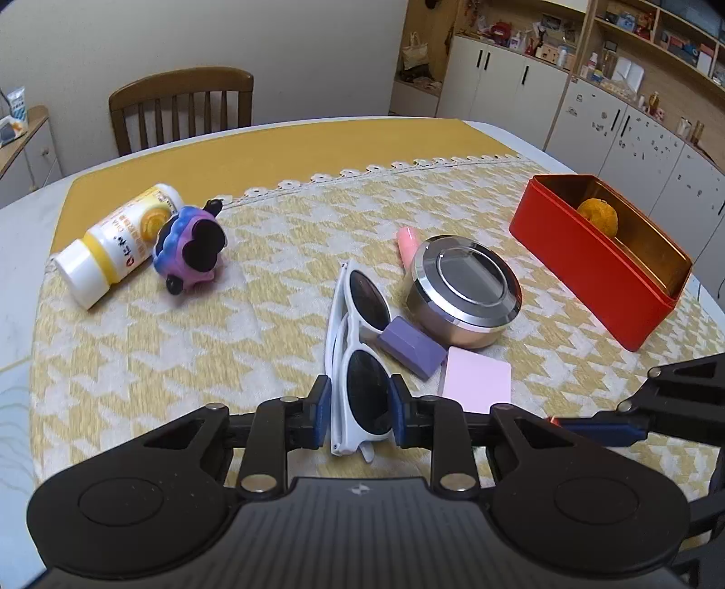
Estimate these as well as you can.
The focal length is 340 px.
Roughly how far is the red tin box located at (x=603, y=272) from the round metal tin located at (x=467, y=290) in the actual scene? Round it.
Around 0.15 m, point to point.
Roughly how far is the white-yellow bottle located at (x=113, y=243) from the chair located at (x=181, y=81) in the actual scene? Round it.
Around 0.86 m, point to point.
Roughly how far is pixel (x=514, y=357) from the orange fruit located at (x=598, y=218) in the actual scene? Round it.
Around 0.21 m, point to point.
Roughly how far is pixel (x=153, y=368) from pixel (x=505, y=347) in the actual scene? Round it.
Around 0.22 m, point to point.
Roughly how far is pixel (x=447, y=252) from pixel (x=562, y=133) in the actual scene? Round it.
Around 2.18 m, point to point.
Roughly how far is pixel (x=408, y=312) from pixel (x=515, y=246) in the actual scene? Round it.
Around 0.16 m, point to point.
